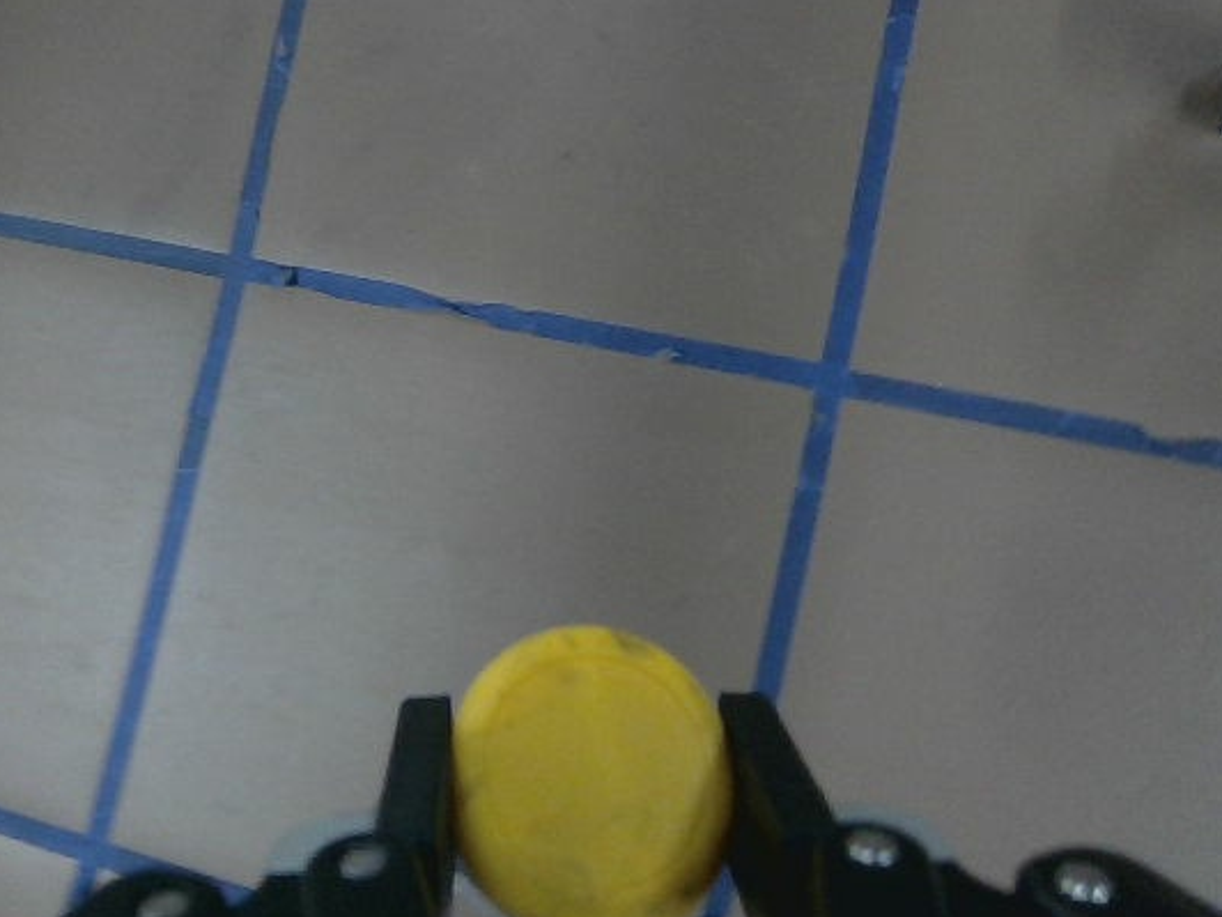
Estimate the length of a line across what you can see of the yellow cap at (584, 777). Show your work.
Physical size ≈ 3.4 cm
Edge pixels: (458, 777), (729, 777)
Apparent size = 729 - 458 = 271 px
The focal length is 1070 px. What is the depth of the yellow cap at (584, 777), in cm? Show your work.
Depth = focal length × physical size / apparent size = 1070 × 3.4 / 271 = 13.4 cm
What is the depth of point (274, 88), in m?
0.440
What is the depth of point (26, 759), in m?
0.438
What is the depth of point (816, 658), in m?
0.384
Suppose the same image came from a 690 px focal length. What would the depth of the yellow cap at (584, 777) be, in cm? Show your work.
Depth = focal length × physical size / apparent size = 690 × 3.4 / 271 = 8.7 cm
